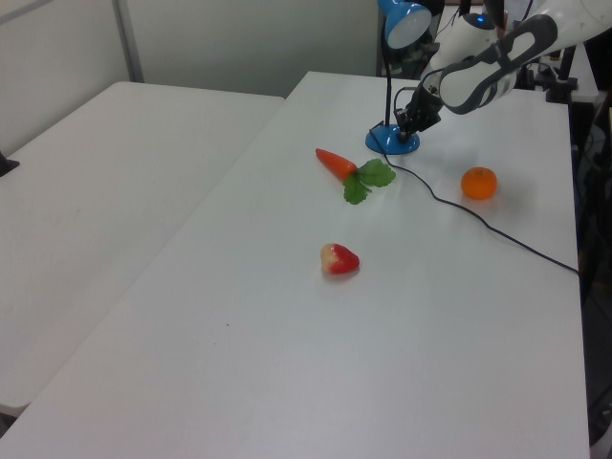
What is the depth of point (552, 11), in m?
0.99
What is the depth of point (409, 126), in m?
1.38
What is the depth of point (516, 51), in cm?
102.9
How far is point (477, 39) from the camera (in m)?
1.16
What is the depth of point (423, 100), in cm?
130.3
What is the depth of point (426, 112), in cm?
131.9
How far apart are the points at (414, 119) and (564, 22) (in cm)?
42.8
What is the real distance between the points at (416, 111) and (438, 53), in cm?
15.3
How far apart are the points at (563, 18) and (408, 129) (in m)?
0.47
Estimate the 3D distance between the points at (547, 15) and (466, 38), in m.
0.20
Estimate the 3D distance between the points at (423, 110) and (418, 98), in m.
0.03
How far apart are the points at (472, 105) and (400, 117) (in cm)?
24.6
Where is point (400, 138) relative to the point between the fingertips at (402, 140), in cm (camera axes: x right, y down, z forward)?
-0.8, -0.2, -2.0
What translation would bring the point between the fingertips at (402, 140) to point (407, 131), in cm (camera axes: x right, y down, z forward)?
0.6, -1.4, -4.4
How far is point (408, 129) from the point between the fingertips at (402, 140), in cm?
5.3
